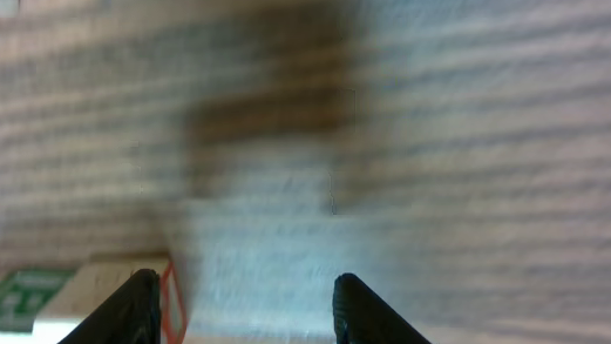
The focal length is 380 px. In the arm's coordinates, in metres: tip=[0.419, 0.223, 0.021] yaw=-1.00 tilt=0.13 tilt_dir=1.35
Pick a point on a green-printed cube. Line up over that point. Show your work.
Green-printed cube: pixel (21, 292)
Spot straight below the gripper: (265, 238)
Error right in the picture ≈ -0.078 m
Error up in the picture ≈ -0.019 m
Picture right, in the arm's axes = (cos(yaw), sin(yaw)) = (cos(-1.00), sin(-1.00)) = (0.540, -0.841)
Picture up, in the arm's axes = (-sin(yaw), cos(yaw)) = (0.841, 0.540)
Move = error right * picture right + error up * picture up = -0.078 * (0.540, -0.841) + (-0.019) * (0.841, 0.540) = (-0.058, 0.055) m
Target = tip + move = (0.419, 0.223) + (-0.058, 0.055) = (0.361, 0.278) m
Distance to move = sqrt((-0.058)^2 + 0.055^2) = 0.080 m
Lined up to begin with (within 0.02 m)? 0.080 >= 0.02, so no
